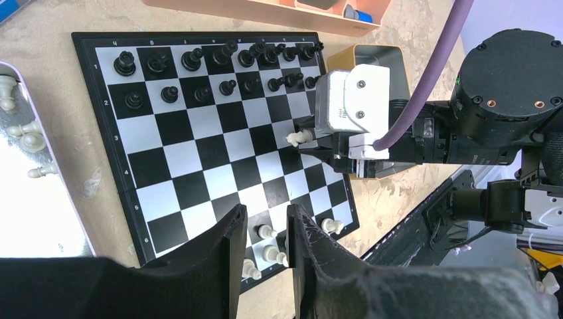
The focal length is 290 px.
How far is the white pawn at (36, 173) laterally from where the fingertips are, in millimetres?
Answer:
About 194 millimetres left, I think.
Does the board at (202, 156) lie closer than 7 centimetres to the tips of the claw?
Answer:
no
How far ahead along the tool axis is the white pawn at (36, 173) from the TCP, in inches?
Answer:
Something like 2.6 inches.
